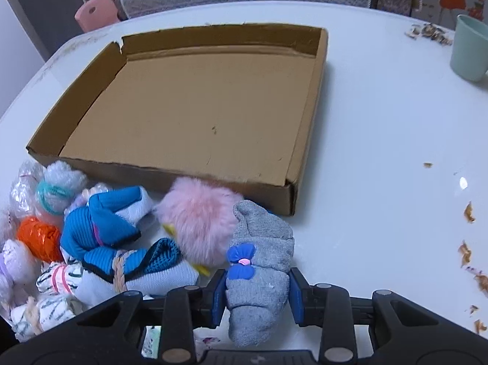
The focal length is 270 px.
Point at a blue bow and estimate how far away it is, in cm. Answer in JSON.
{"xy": [242, 272], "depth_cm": 12.1}
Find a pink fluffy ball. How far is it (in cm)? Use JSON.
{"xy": [200, 219], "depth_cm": 16.3}
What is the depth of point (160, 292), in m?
0.17
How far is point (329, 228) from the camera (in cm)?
20.7
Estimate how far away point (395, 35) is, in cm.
32.6
